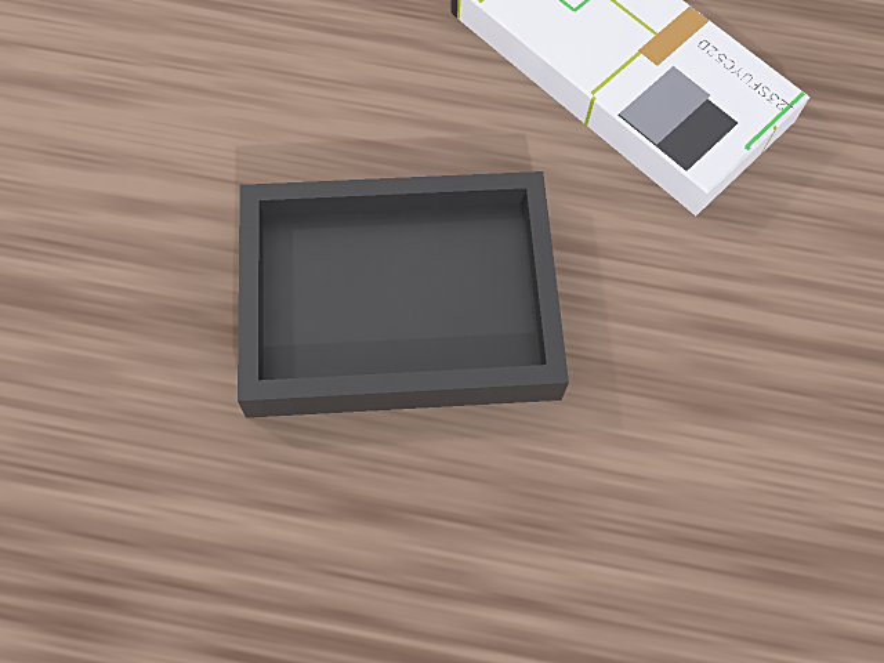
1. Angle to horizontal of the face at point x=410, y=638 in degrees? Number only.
0
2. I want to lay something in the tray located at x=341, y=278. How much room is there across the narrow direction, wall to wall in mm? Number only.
53
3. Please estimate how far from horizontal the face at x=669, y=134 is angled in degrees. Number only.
0
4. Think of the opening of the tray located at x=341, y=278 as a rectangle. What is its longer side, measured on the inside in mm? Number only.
75
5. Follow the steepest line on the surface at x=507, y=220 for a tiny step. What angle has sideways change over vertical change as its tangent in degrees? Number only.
90
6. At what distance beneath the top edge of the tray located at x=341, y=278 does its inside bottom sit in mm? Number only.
9
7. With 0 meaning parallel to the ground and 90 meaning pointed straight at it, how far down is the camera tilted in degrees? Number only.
67
